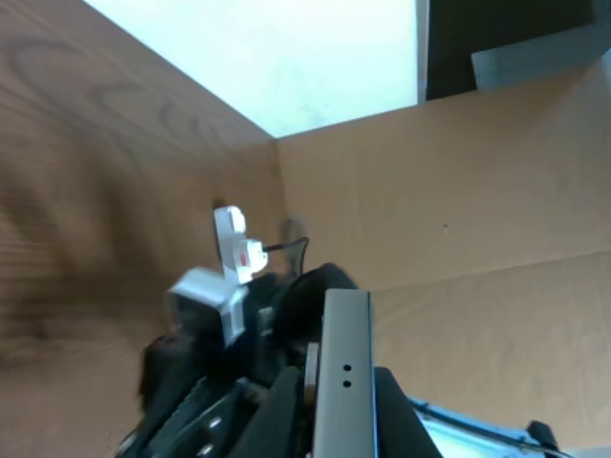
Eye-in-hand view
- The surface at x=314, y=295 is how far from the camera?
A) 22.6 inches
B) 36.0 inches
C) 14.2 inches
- C
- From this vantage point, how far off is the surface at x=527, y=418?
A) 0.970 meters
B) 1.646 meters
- A
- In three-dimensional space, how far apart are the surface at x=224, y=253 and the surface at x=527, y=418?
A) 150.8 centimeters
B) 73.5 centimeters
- B
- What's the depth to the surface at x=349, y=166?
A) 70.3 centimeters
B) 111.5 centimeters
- B
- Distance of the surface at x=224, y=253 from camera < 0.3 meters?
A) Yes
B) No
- B
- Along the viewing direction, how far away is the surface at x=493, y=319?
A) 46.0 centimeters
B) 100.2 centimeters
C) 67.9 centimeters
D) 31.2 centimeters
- B
